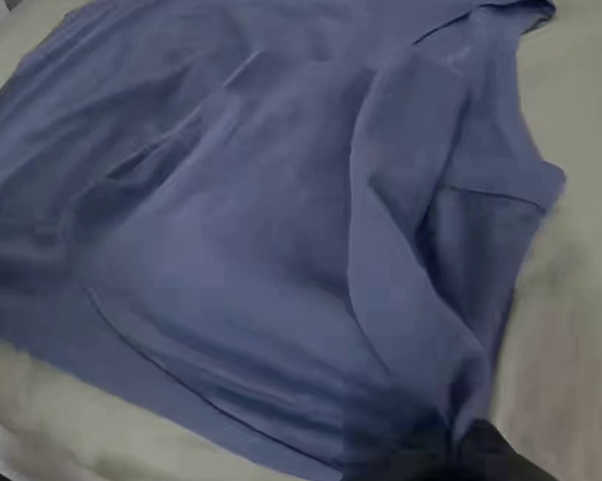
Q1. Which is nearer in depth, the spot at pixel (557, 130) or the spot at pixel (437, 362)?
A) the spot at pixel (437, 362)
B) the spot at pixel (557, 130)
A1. A

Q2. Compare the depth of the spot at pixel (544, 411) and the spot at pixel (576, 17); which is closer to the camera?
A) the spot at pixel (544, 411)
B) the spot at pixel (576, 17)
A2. A

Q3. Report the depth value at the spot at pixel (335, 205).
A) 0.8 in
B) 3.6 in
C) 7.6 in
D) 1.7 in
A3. C

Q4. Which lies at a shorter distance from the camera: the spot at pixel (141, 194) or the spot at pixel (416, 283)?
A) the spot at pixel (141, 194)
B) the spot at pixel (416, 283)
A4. B

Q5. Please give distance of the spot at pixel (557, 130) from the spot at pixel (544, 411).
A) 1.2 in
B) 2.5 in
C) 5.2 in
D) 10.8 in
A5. C

